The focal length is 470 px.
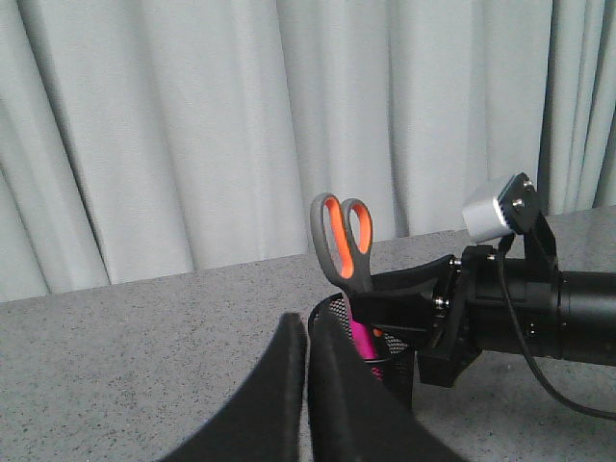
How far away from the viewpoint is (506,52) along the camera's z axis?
657mm

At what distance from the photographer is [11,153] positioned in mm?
527

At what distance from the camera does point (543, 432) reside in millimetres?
384

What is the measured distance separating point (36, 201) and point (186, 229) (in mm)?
174

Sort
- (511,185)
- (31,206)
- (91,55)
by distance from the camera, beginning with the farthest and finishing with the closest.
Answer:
(31,206) → (91,55) → (511,185)

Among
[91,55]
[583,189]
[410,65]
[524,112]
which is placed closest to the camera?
[91,55]

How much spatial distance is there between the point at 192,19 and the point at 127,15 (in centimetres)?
7.0

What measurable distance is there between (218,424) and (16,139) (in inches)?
21.71

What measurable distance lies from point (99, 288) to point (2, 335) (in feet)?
0.371

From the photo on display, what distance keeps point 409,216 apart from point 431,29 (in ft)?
0.840

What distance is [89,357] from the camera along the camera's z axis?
490 mm

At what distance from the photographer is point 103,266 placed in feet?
1.974

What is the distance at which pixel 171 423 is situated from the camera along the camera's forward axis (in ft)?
1.345

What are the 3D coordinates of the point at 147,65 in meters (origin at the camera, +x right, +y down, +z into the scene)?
(-0.182, -0.165, 0.541)

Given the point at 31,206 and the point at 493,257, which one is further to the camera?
the point at 31,206

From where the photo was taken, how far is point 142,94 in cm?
53.6

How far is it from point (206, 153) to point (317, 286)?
0.219 meters

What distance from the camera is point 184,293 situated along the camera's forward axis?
58.6 centimetres

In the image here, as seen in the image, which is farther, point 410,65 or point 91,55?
point 410,65

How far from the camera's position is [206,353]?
487 millimetres

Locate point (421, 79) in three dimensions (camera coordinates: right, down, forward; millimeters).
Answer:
(144, -169, 609)

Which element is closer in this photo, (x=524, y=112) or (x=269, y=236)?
(x=269, y=236)

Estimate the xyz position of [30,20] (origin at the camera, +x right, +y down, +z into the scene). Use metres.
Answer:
(-0.283, -0.195, 0.487)
